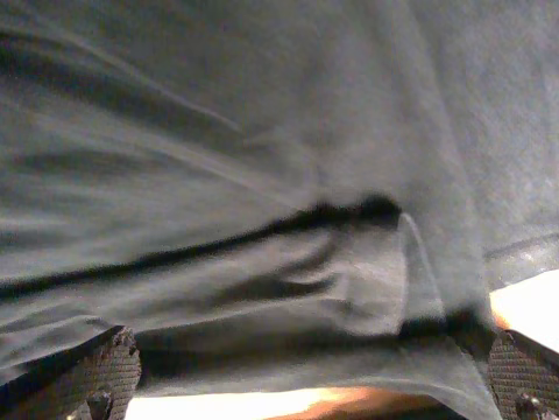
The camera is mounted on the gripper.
Camera distance of the point at (96, 274)? Answer: 7.6 in from the camera.
How much distance separates the camera from the point at (415, 172)? Answer: I'd estimate 5.7 in.
How much farther off is the point at (426, 287) than the point at (72, 382)? Answer: The point at (426, 287) is farther by 4.1 in.
Which one is closer to the lens, the point at (390, 313) or the point at (110, 18), in this image? Answer: Should be the point at (110, 18).
